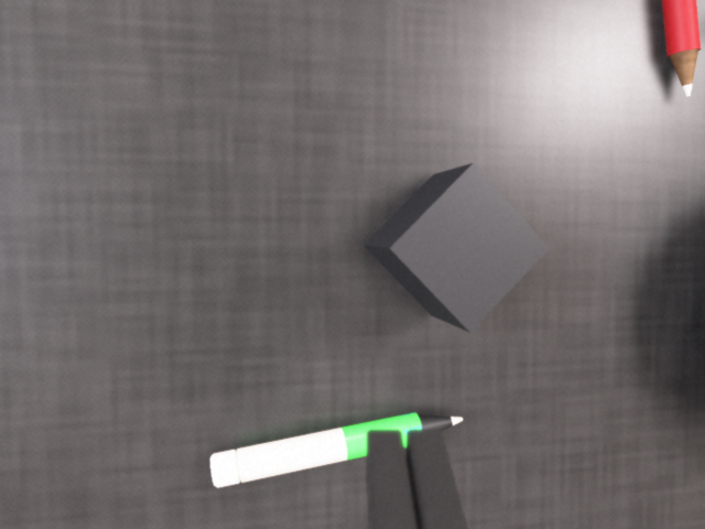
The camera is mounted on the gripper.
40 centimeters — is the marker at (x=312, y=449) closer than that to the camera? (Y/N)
Y

